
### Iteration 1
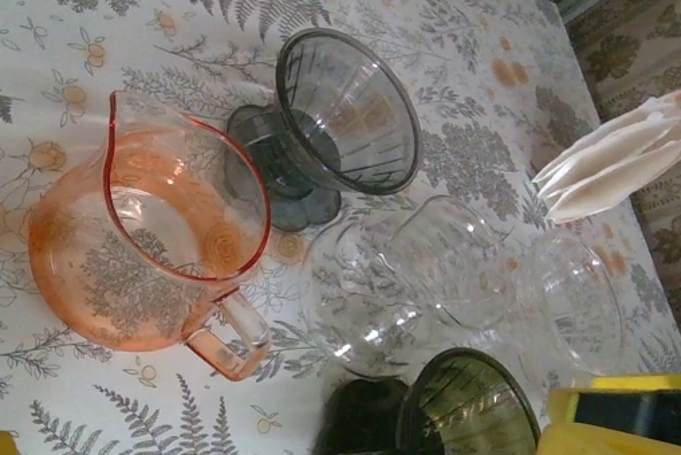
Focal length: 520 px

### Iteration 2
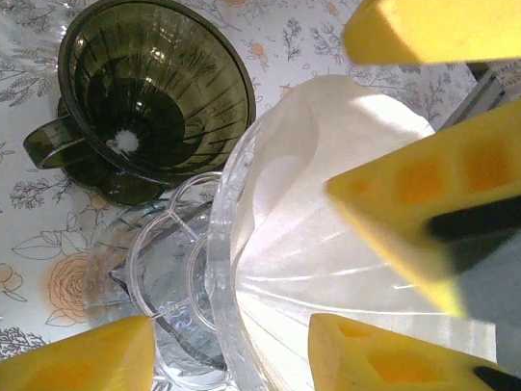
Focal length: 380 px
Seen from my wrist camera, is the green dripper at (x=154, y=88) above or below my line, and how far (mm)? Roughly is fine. That's 28 millimeters up, gripper frame.
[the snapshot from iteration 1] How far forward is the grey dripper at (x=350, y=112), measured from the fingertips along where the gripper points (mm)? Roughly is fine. Roughly 277 millimeters ahead of the tips.
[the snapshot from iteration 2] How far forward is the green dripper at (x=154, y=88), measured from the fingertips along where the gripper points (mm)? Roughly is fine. The green dripper at (x=154, y=88) is 179 millimeters ahead.
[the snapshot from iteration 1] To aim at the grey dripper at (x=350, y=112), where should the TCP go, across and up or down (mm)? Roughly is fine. The offset is 51 millimeters right and 10 millimeters up.
